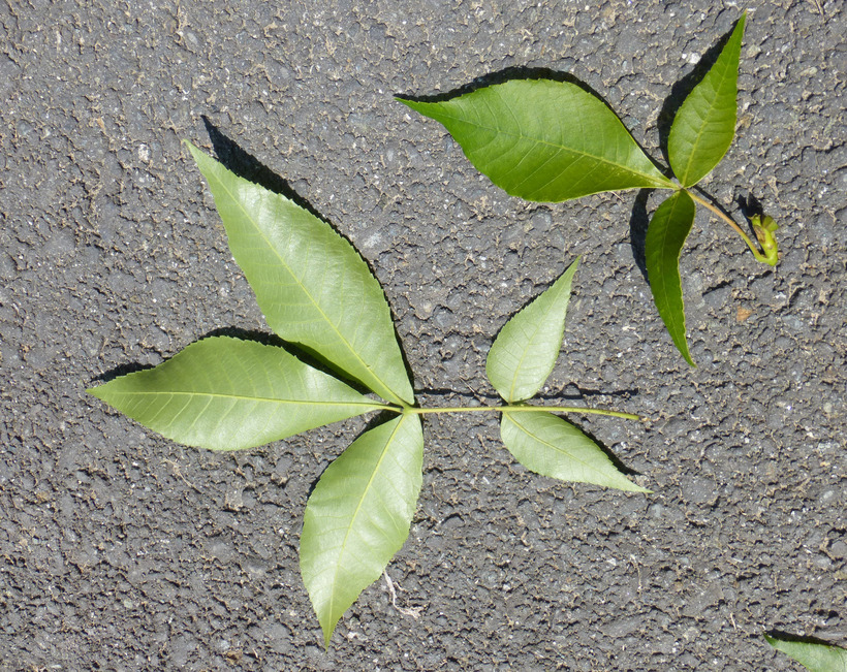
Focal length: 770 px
the green stem at [516, 409] depth value ... 13.6 inches.
measured depth of the green leaflet at [232, 394] ... 13.1 inches.
distance from camera to the surface at [631, 518] ... 14.1 inches.
the surface at [383, 1] depth value ... 14.0 inches.
sensor-to-surface at [468, 442] distance ... 14.2 inches.
